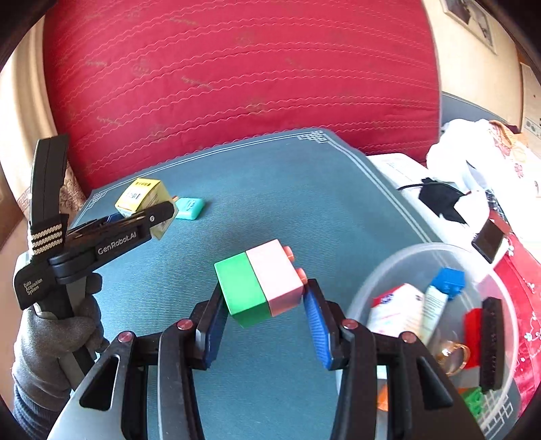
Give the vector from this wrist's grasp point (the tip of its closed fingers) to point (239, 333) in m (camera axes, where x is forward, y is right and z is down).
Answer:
(0.057, -0.027, 0.063)

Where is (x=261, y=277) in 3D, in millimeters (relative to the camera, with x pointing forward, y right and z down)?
(101, -2, 22)

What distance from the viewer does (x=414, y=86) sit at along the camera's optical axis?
0.545 metres

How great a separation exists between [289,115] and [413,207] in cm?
47.4

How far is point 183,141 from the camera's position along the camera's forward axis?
1.832ft

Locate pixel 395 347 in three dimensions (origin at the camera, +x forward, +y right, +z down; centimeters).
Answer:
(6.1, 5.1, 4.5)

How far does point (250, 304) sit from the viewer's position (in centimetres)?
9.2

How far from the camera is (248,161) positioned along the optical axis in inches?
16.99

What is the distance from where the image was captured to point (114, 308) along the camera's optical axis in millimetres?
215

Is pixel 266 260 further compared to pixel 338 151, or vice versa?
pixel 338 151

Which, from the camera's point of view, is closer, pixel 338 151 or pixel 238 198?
pixel 238 198

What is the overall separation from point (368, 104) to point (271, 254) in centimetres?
76.4

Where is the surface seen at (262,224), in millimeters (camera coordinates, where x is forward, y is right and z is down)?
(287, -5, -10)

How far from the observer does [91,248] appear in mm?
96

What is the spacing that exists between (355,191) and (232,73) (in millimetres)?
486

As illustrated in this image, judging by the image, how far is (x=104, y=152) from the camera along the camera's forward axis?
50.0cm

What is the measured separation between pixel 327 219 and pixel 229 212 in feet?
0.482

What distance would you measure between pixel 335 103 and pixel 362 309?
66.5cm

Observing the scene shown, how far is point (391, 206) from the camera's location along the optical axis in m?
0.278

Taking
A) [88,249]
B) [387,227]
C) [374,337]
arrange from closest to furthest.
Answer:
[374,337] < [88,249] < [387,227]

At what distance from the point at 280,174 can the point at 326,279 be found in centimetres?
22.7

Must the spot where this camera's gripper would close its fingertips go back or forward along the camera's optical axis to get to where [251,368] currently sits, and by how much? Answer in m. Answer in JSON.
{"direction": "forward", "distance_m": 0.031}

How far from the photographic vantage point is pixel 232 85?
0.491m

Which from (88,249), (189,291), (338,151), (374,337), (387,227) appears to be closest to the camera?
(374,337)

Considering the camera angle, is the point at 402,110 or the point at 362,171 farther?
the point at 402,110

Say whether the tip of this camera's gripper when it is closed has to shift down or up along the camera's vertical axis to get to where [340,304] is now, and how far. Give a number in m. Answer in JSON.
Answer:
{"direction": "down", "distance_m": 0.037}

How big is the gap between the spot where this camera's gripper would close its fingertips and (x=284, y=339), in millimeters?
82
